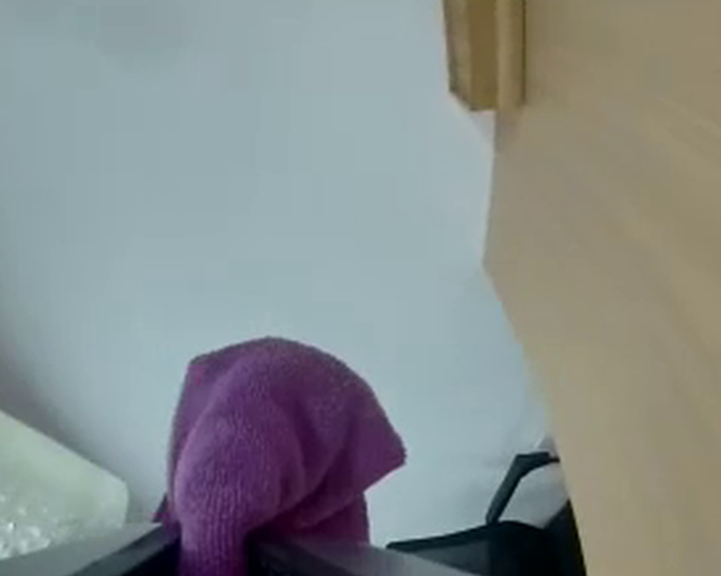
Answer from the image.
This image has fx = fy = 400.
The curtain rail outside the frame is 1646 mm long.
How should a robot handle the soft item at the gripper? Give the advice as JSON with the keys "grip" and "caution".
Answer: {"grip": "pinch a fold of the fabric firmly between the jaws", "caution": "move smoothly so the loose parts don't snag on nearby things"}
What is the distance between the camera and the surface at (452, 70)?
Answer: Maybe 23.9 inches.
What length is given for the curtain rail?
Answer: 1646 mm
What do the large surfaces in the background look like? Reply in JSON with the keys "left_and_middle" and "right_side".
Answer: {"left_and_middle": "plain, pale blue-grey surface", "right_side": "light tan, wood-like surface"}
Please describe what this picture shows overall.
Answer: A purple, fuzzy cloth is bunched up at the bottom of the view, between the dark jaws of a gripper. Behind it is a plain pale blue-grey surface, with a light tan, wood-like surface on the right. Something black is partly visible at the lower right, and a pale, shiny item sits at the lower left.
